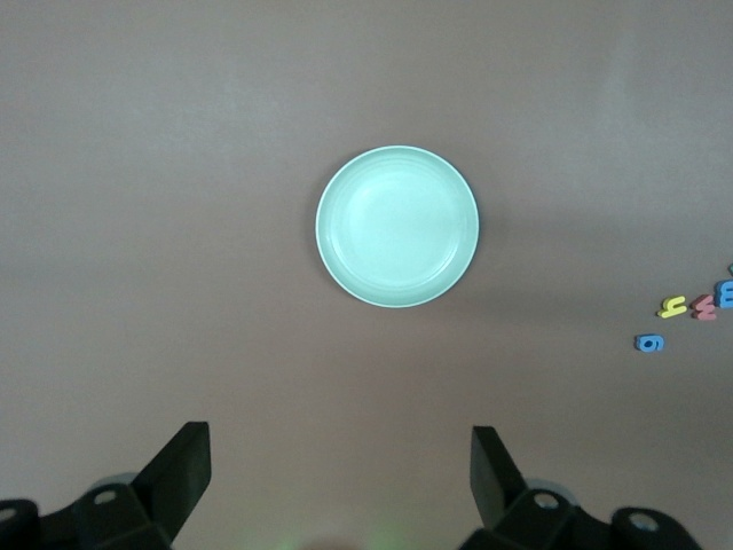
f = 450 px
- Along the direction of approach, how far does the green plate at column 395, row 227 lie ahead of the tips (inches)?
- roughly 16.2 inches
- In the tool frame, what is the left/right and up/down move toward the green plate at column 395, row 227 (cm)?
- 4.2 centimeters right, then 9.3 centimeters up
